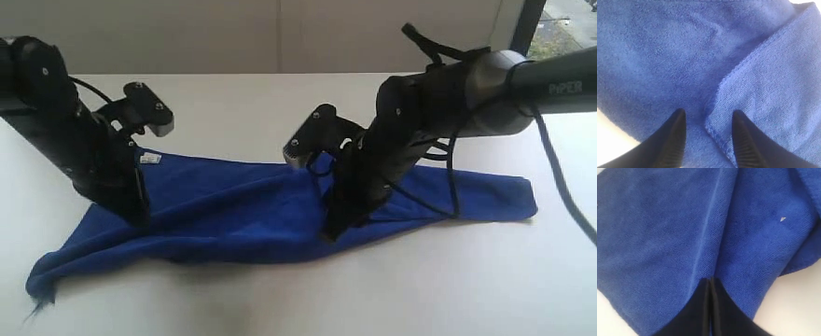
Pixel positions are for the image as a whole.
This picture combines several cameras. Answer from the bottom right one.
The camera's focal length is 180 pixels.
depth of point (699, 314):
8 cm
point (713, 285) or point (815, 308) in front:
point (713, 285)
camera range to point (811, 318):
20 cm
